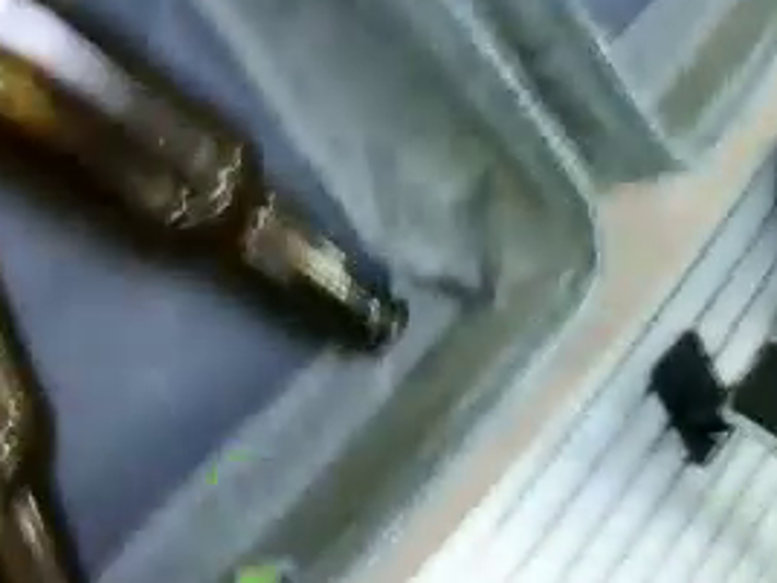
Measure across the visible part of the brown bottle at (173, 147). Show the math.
Physical span ≈ 4.0 cm
Opposite edges: (129, 214), (202, 106)
Apparent span = √((202 - 129)² + (214 - 106)²) = 130 px
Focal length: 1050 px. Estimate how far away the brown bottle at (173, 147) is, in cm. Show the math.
Distance from the camera = focal length × physical span / apparent span = 1050 × 4.0 / 130 = 32.3 cm
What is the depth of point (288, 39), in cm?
37.3
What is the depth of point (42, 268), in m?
0.33
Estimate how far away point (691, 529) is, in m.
0.70
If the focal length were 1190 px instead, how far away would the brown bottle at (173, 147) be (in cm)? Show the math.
Distance from the camera = focal length × physical span / apparent span = 1190 × 4.0 / 130 = 36.6 cm
